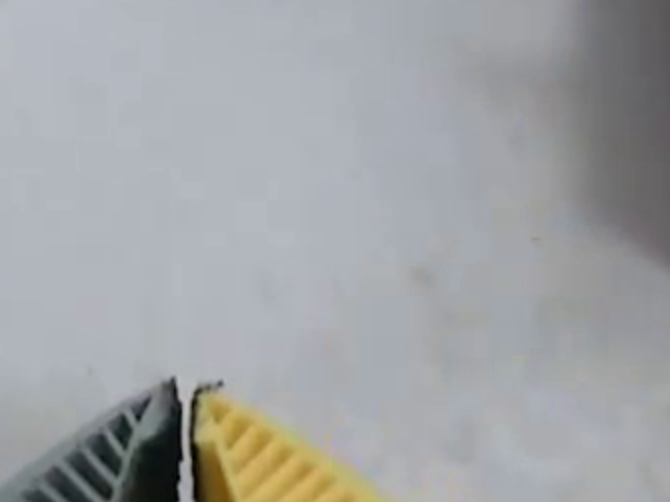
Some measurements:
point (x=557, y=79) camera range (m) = 0.331
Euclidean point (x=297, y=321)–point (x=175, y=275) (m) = 0.043
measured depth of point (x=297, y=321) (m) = 0.272
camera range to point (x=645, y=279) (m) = 0.277
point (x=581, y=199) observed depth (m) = 0.295
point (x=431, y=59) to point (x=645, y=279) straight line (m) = 0.117
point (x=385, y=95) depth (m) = 0.331
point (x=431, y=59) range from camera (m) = 0.342
